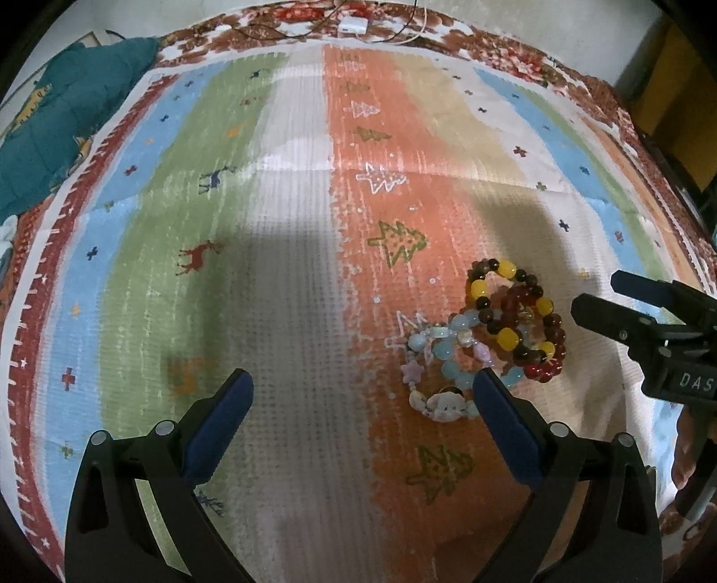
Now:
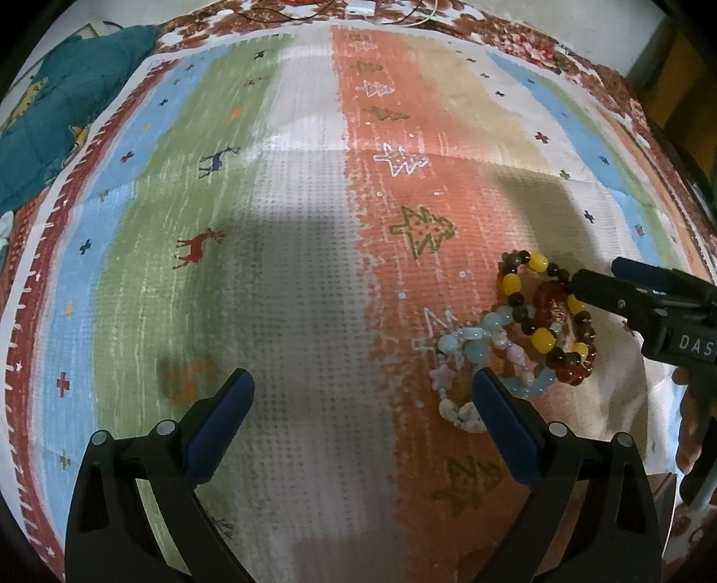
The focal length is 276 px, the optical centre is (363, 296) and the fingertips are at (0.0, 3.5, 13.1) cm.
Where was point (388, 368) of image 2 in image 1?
[363, 363]
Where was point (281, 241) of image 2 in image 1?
[272, 252]
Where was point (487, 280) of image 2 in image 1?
[456, 286]
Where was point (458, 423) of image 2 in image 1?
[426, 412]
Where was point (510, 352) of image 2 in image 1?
[476, 350]
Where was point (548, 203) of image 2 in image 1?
[522, 214]
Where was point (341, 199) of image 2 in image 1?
[325, 215]
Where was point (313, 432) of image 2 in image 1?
[297, 418]
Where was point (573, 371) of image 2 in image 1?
[540, 368]
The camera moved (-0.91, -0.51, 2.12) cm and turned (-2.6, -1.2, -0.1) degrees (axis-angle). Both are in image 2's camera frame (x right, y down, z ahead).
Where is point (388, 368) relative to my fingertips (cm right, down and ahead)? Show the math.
Match in image 1: (363, 363)
Lens distortion: small
Corrected for the turn = (363, 363) rotated by (2.6, 1.2, 0.1) degrees = (369, 350)
Disparity in x = 369 - 388 = -19 px
Pixels from centre = 369 - 363 = 6 px
Depth = (focal length × move right - pixels from centre × move ahead) / disparity = (276 × (-0.91) - 6 × 2.12) / (-19) = (-251.16 - 12.72) / (-19) = -263.88 / (-19) = 13.9 cm
Right of the camera ≈ 1.3 cm
Down from the camera ≈ 3.8 cm
Offset = (right, down, depth) - fingertips = (1.3, 3.8, 13.9) - (0.0, 3.5, 13.1) = (1.3, 0.3, 0.8) cm
If I closed now, would that point be between the fingertips? maybe
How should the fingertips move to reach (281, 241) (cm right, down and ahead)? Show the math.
Match in image 1: (272, 252)
Lens distortion: small
Corrected for the turn = (272, 252) rotated by (2.6, 1.2, 0.1) degrees = (278, 239)
Disparity in x = 278 - 281 = -3 px, too small to triangulate
Estimated depth ≈ 15.5 cm
Right of the camera ≈ -4.8 cm
Down from the camera ≈ -3.2 cm
Offset = (right, down, depth) - fingertips = (-4.8, -3.2, 15.5) - (0.0, 3.5, 13.1) = (-4.8, -6.7, 2.4) cm
If I closed now, would that point be between the fingertips? no
